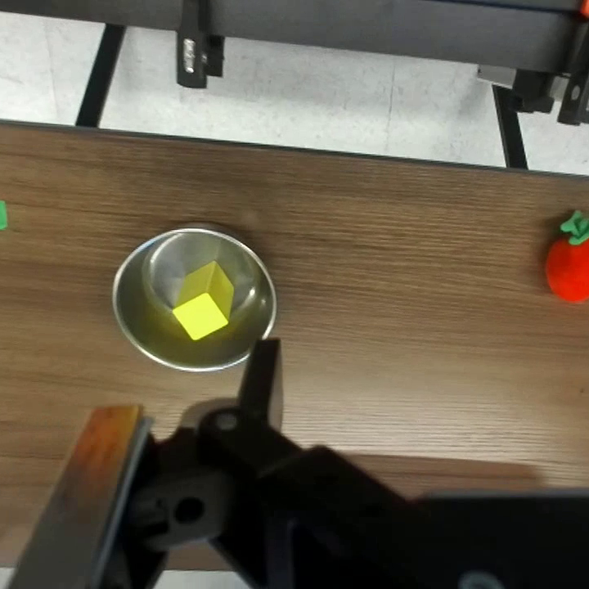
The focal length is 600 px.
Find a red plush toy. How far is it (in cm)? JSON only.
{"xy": [576, 268], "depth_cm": 49.5}
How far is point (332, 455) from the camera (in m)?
0.098
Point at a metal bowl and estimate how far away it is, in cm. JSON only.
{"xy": [194, 361], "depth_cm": 50.2}
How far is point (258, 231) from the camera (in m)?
0.487
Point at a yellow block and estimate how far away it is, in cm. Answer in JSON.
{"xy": [204, 301], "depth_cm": 44.9}
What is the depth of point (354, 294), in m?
0.513
